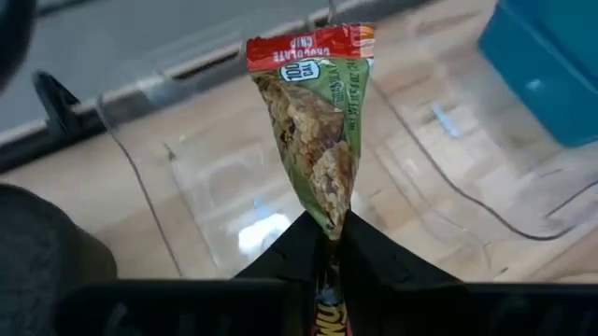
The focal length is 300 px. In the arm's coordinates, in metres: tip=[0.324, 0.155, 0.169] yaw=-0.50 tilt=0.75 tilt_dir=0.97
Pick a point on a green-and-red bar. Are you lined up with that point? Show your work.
Green-and-red bar: at (318, 131)
Where the gripper would land, going straight down: (329, 223)
Offset right in the picture ≈ -0.008 m
Offset up in the picture ≈ 0.022 m
Picture right, in the arm's axes = (cos(yaw), sin(yaw)) = (cos(-0.50), sin(-0.50)) = (0.878, -0.479)
Picture up, in the arm's axes = (-sin(yaw), cos(yaw)) = (0.479, 0.878)
Move = offset right × picture right + offset up × picture up = -0.008 × (0.878, -0.479) + 0.022 × (0.479, 0.878) = (0.004, 0.023) m
New position = tip + move = (0.324, 0.155) + (0.004, 0.023) = (0.328, 0.178) m
Distance to move = √(0.004² + 0.023²) = 0.023 m
Lined up (within 0.02 m)? 0.023 ≥ 0.02, so no
